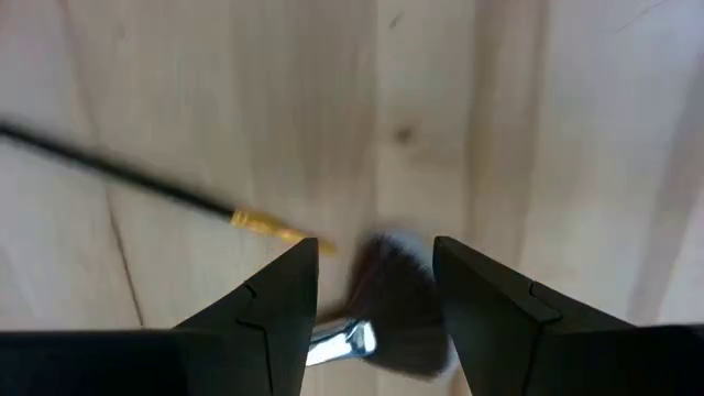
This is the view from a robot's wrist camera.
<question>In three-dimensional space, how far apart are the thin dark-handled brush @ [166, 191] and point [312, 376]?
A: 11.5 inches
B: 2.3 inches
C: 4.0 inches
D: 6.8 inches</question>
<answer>C</answer>
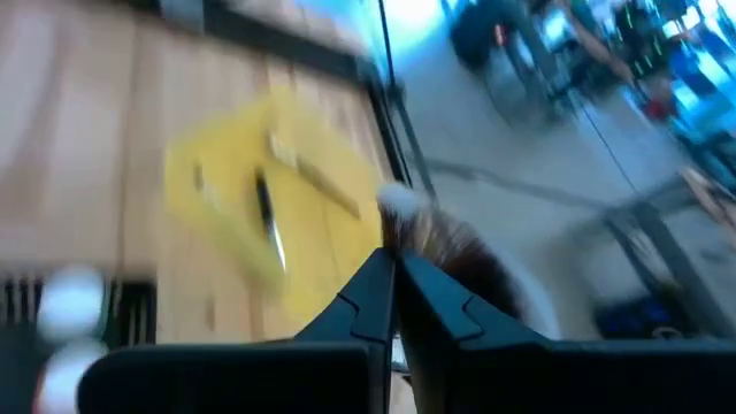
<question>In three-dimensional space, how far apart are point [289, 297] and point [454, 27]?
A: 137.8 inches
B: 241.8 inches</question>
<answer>A</answer>
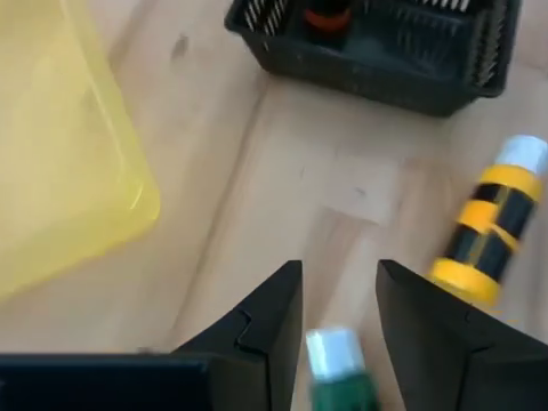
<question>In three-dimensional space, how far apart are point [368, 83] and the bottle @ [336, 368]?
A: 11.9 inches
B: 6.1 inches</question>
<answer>B</answer>
